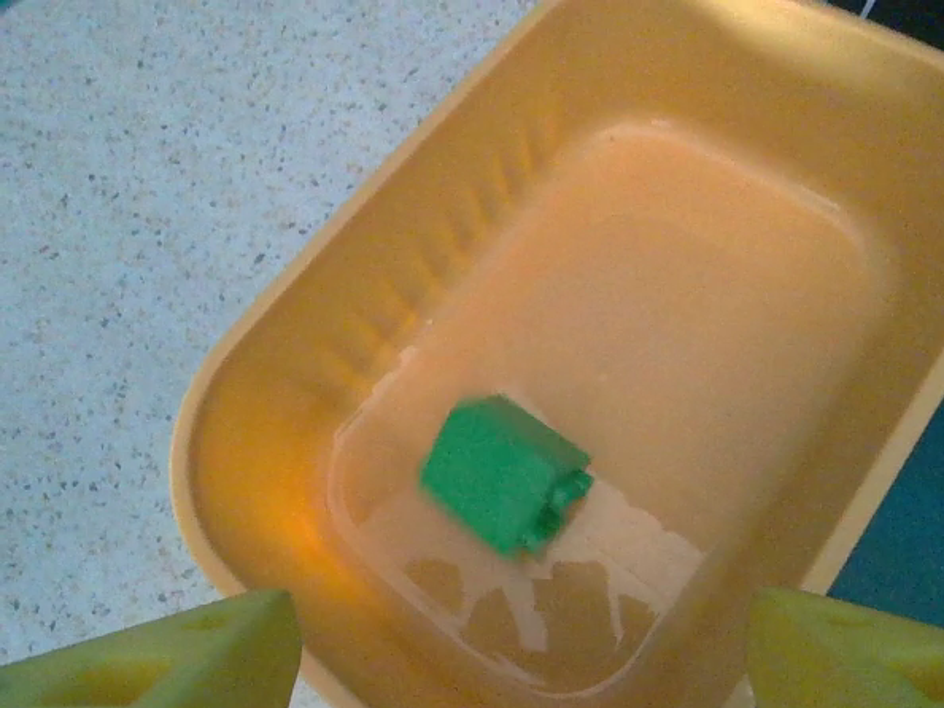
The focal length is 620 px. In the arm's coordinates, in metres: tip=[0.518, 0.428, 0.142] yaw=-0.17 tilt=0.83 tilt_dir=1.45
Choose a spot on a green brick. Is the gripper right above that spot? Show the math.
Green brick: pixel (499, 468)
Spot straight below the gripper: (539, 624)
Offset right in the picture ≈ -0.010 m
Offset up in the picture ≈ 0.043 m
Picture right, in the arm's axes = (cos(yaw), sin(yaw)) = (cos(-0.17), sin(-0.17)) = (0.986, -0.169)
Picture up, in the arm's axes = (-sin(yaw), cos(yaw)) = (0.169, 0.986)
Move = offset right * picture right + offset up * picture up = -0.010 * (0.986, -0.169) + 0.043 * (0.169, 0.986) = (-0.003, 0.044) m
New position = tip + move = (0.518, 0.428) + (-0.003, 0.044) = (0.515, 0.472) m
Distance to move = sqrt((-0.003)^2 + 0.044^2) = 0.044 m
Lined up (within 0.02 m)? 0.044 >= 0.02, so no
